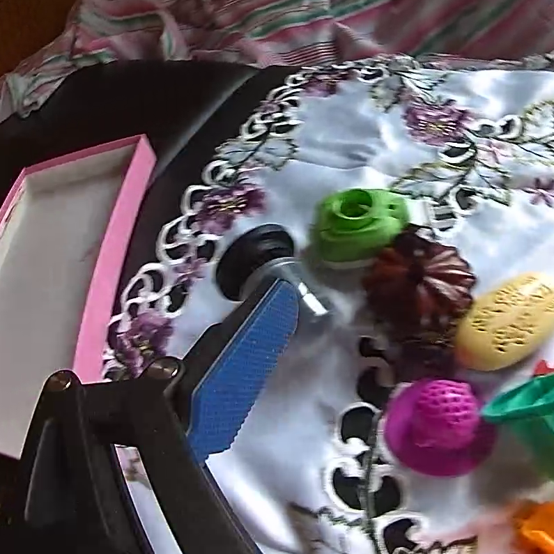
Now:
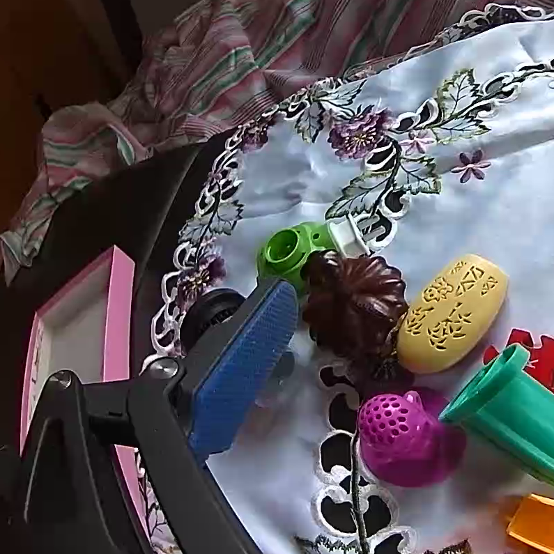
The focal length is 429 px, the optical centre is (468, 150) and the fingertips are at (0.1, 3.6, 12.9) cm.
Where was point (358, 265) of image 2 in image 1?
[433, 249]
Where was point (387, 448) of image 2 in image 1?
[438, 433]
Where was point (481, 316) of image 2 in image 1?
[542, 330]
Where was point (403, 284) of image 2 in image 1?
[473, 280]
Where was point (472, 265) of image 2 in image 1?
[542, 282]
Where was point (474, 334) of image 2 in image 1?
[531, 345]
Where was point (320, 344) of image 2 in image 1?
[371, 312]
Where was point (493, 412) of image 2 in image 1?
out of view
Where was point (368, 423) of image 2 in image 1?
[431, 405]
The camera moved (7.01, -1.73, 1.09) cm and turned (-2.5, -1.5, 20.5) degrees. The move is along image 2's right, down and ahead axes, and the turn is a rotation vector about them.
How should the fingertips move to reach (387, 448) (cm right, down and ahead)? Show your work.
Match in image 1: (438, 433)
Lens distortion: too large to triangulate
Depth by eye ≈ 15.1 cm
Right of the camera ≈ -3.6 cm
Down from the camera ≈ 12.9 cm
Offset = (right, down, depth) − fingertips = (-3.6, 12.9, 15.1) − (0.1, 3.6, 12.9) = (-3.7, 9.3, 2.2) cm
Would the fingertips close on that exact spot? no
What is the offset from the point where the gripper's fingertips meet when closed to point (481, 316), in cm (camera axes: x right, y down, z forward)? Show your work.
Match in image 1: (542, 330)
Lens distortion: too large to triangulate
Depth by eye ≈ 21.2 cm
Right of the camera ≈ 0.7 cm
Down from the camera ≈ 8.6 cm
Offset = (right, down, depth) − fingertips = (0.7, 8.6, 21.2) − (0.1, 3.6, 12.9) = (0.6, 5.0, 8.3) cm
Would the fingertips close on that exact spot? no
